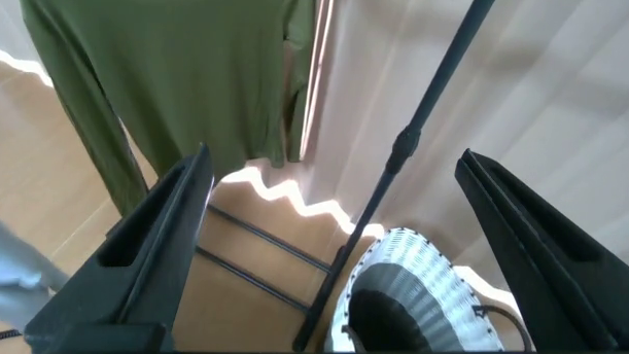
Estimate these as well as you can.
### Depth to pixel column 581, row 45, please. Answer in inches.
Approximately 22.9in.

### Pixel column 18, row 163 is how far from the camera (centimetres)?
I'd estimate 118.8cm.

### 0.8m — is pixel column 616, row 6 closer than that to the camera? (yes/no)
yes

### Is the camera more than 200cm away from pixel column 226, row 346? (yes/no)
no

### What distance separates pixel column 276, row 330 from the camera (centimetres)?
Its depth is about 104.2cm.

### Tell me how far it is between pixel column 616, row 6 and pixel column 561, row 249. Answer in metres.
The distance is about 0.648m.

